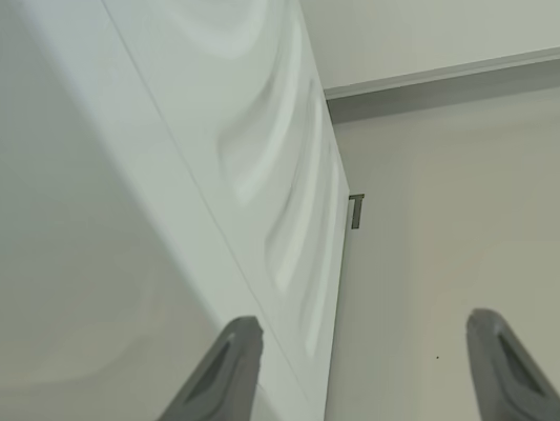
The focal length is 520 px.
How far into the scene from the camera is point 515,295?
1.804 feet

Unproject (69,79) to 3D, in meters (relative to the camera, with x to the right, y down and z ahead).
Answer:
(-0.085, -0.053, 0.236)

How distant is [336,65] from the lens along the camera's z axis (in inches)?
33.02

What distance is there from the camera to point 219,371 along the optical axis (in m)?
0.091

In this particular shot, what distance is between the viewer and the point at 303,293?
1.575ft

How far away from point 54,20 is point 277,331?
10.32 inches

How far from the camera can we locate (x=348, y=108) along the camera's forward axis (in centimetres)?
97.1

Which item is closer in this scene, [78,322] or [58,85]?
[58,85]

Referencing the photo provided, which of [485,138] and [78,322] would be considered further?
[485,138]

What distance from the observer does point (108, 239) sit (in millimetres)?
290

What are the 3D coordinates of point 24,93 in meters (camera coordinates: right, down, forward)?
(-0.105, -0.048, 0.240)

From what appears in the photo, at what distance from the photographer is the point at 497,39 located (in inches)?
31.07

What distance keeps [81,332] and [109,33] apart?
189 millimetres

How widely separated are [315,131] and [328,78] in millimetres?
272

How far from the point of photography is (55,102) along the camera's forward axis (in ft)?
0.791

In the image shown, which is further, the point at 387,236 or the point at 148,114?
the point at 387,236

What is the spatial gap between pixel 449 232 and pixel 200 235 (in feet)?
1.431

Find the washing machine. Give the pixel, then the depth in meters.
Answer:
(135, 148), 0.270 meters
